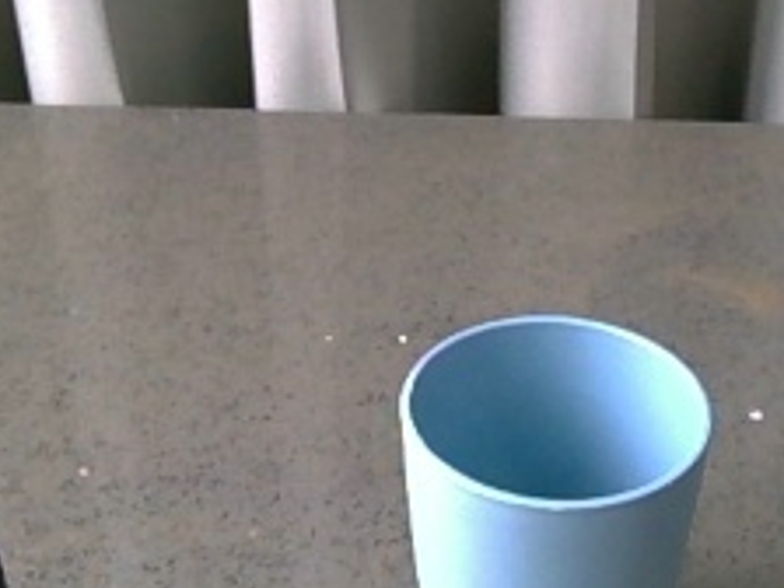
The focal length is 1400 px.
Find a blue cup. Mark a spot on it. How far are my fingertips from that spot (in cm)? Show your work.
Where the fingertips would meet: at (547, 580), depth ≈ 10.2 cm
Blue cup: at (554, 432), depth ≈ 39.3 cm
Forward = object depth − fingertip depth = 39.3 − 10.2 = 29.1 cm
Right of the fingertips ≈ 2.8 cm
Down from the fingertips ≈ 2.0 cm
Total distance = √(forward² + right² + down²) = √(29.1² + 2.8² + 2.0²) = 29.3 cm
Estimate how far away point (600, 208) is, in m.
0.66
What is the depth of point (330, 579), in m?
0.45
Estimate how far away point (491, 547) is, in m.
0.33
